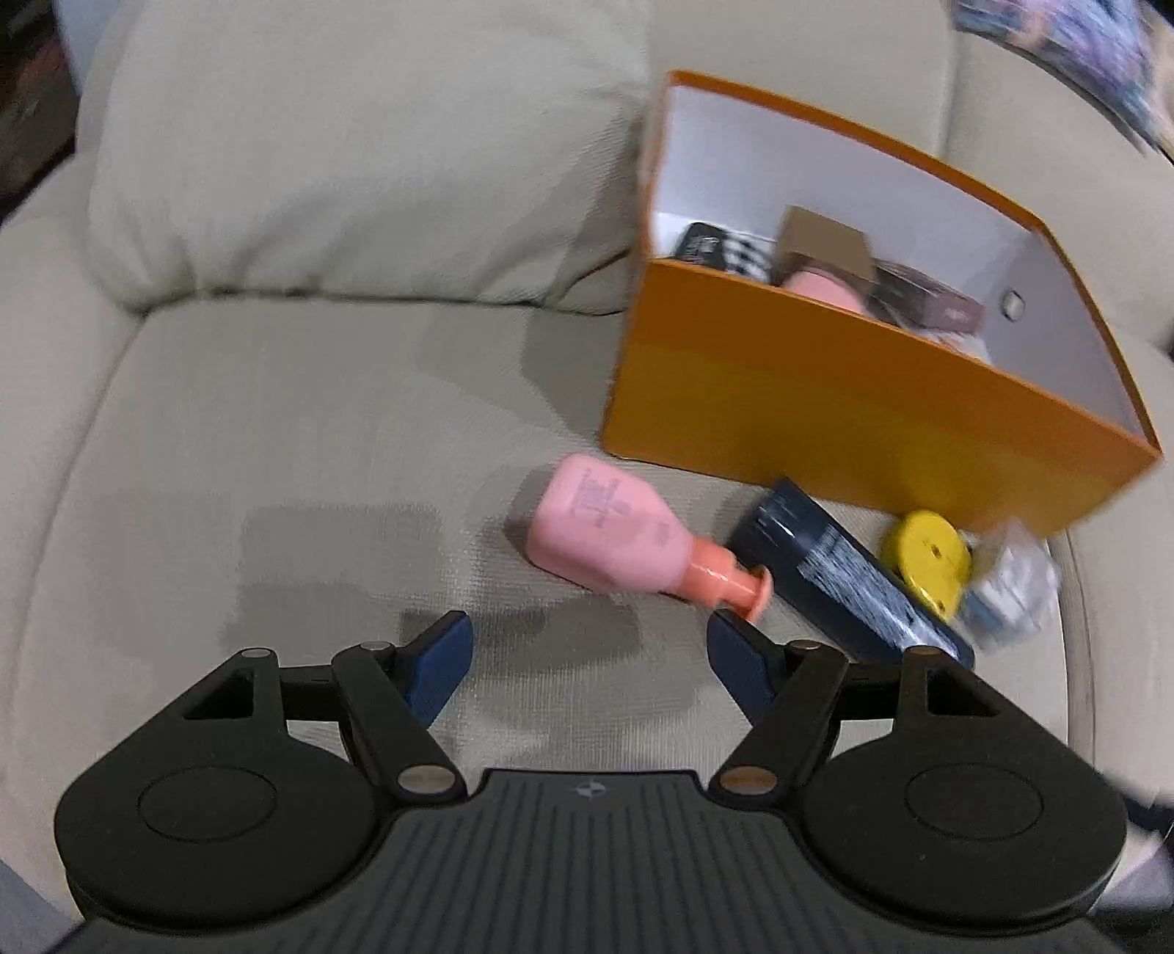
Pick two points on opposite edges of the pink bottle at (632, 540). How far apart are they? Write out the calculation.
True span ≈ 9.6 cm
Endpoints: (540, 500), (768, 600)
Span in the image = sqrt((768 - 540)^2 + (600 - 500)^2) = 249 px
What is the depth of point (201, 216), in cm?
23.5
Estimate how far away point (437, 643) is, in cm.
11.5
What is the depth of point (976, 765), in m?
0.05
